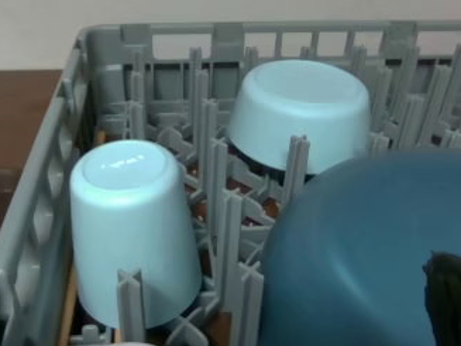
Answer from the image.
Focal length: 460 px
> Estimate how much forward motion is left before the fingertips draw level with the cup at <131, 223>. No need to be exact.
roughly 11 cm
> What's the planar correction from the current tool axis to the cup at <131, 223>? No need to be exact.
left: 3 cm / down: 6 cm
